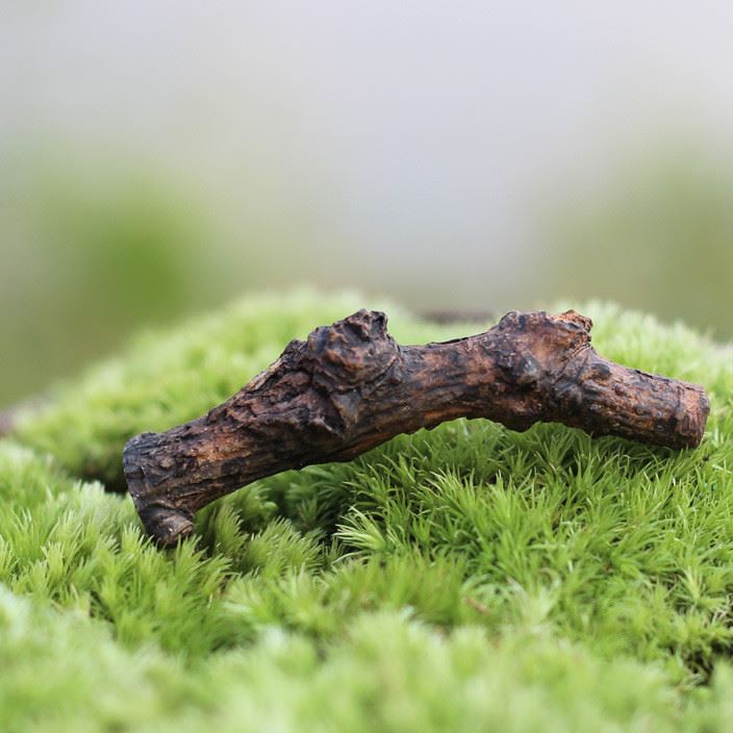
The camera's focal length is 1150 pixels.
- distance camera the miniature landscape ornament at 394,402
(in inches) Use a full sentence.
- From the viewpoint of this photo, the miniature landscape ornament at 394,402 is 6.0 inches away.
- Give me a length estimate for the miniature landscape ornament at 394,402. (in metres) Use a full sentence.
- Measured along its longest side, the miniature landscape ornament at 394,402 is about 0.077 metres.
